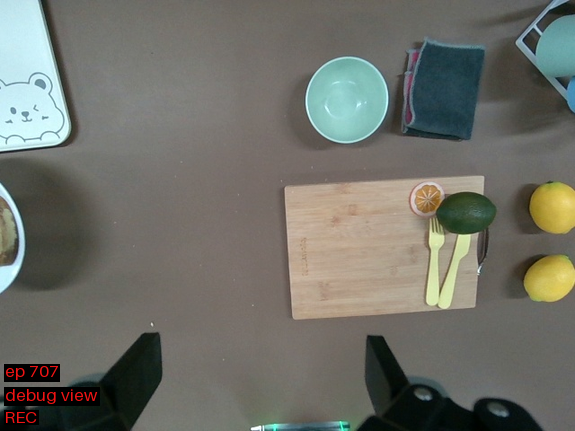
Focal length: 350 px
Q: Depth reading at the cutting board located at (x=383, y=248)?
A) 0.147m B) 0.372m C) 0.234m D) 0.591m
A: D
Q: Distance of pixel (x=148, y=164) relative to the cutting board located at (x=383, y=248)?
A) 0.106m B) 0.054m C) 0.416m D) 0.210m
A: C
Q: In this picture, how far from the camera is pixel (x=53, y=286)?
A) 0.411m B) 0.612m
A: B
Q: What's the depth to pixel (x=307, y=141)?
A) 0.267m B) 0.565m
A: B
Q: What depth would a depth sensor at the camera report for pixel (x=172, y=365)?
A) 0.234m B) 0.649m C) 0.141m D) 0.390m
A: B
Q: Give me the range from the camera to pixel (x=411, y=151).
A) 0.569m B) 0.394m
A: A
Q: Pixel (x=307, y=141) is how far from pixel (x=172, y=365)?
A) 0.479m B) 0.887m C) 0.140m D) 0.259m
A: A
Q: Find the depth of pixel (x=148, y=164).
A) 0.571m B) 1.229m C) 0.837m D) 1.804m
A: A
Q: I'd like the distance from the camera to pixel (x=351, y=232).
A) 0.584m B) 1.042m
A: A
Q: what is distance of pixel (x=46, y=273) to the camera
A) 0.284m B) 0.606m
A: B
